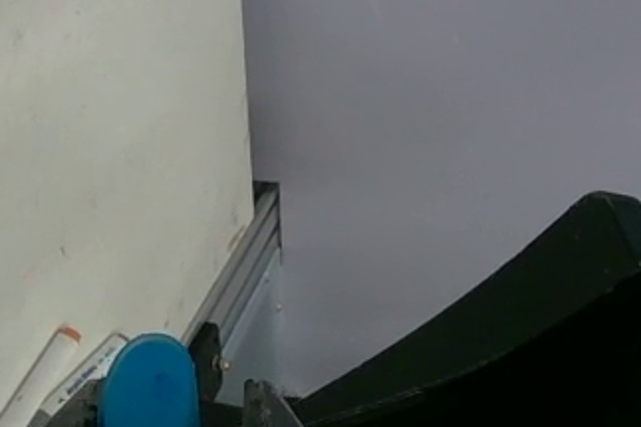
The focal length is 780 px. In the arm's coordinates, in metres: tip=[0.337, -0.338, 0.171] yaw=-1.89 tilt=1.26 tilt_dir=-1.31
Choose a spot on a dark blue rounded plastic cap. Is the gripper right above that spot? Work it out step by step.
Dark blue rounded plastic cap: at (147, 418)
Spot straight below the gripper: (189, 384)
Error right in the picture ≈ -0.032 m
Error up in the picture ≈ 0.010 m, after correcting for the viewing angle (in raw pixels, the point is below the landing spot)
Picture right, in the arm's axes = (cos(yaw), sin(yaw)) = (cos(-1.89), sin(-1.89)) = (-0.314, -0.949)
Picture up, in the arm's axes = (-sin(yaw), cos(yaw)) = (0.949, -0.314)
Move = error right · picture right + error up · picture up = -0.032 · (-0.314, -0.949) + 0.010 · (0.949, -0.314) = (0.020, 0.027) m
Target = tip + move = (0.337, -0.338) + (0.020, 0.027) = (0.357, -0.311) m
Distance to move = √(0.020² + 0.027²) = 0.034 m
Lined up (within 0.02 m)? 0.034 ≥ 0.02, so no
